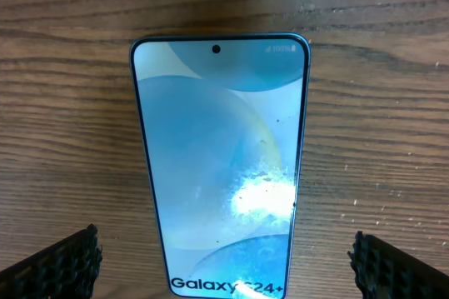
pre-approach fingertip alignment for the phone at (228, 278) ... 0.001 metres to the right; 0.071 metres down.
